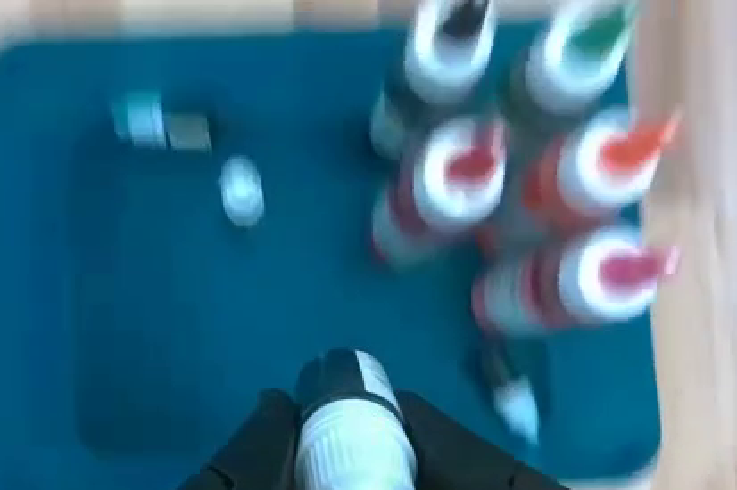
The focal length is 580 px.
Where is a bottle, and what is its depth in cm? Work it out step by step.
Pixel: (580, 282)
Edge pixels: (568, 242), (582, 324)
Size in pixels = sqrt((582 - 568)^2 + (324 - 242)^2) = 83 px
True size: about 2.9 cm
Distance from the camera = focal length * true size / size in pixels = 580 * 2.9 / 83 = 20.3 cm
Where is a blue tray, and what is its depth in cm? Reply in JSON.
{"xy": [161, 312], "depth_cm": 28.4}
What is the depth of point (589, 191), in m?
0.193
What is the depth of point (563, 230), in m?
0.217
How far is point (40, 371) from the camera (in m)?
0.257
